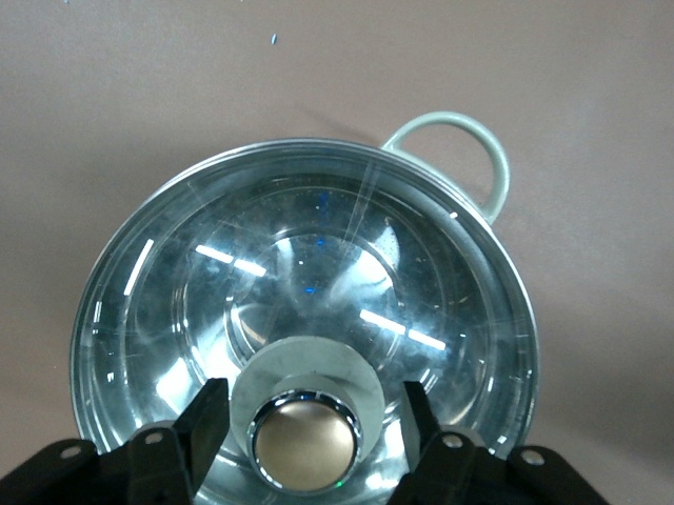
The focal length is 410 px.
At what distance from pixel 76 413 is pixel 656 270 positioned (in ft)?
1.439

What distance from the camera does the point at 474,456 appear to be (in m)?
0.108

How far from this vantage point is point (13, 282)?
335 mm

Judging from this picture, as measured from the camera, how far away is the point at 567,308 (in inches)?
13.91

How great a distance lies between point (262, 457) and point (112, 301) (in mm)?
120

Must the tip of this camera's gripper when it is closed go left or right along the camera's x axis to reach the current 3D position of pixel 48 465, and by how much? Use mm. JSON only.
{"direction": "left", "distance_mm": 60}

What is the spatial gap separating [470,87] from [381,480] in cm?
28.4

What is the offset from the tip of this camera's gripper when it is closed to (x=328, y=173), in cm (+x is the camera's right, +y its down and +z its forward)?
(0.4, -10.5, 4.3)

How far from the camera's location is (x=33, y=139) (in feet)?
1.037

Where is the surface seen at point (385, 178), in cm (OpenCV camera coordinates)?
(2.3, -3.9, 20.2)

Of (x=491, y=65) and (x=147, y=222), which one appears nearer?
(x=147, y=222)

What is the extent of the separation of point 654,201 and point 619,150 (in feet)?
0.177

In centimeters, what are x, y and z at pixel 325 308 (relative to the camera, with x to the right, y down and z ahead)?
(-1.1, 4.1, 32.2)

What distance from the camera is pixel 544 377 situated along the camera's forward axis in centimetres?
36.4

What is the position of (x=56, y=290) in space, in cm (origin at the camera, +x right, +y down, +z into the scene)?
(-23.7, 2.8, 33.7)

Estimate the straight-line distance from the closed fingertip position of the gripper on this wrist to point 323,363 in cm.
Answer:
2.1

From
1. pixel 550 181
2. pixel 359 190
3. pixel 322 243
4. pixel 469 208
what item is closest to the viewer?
pixel 469 208

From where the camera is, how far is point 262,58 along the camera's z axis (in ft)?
1.020

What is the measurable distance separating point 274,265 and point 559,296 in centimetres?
24.5

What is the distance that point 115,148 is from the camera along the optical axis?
31.9 centimetres

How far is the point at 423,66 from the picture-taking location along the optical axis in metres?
0.316

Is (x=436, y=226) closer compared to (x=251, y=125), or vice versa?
(x=436, y=226)

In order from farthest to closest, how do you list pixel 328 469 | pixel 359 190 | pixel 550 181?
pixel 550 181, pixel 359 190, pixel 328 469

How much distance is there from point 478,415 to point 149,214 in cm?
21.4

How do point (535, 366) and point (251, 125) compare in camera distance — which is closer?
point (535, 366)

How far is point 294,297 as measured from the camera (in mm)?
319

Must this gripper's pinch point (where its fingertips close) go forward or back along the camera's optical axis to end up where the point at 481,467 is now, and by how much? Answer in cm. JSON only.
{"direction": "back", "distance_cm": 5.7}
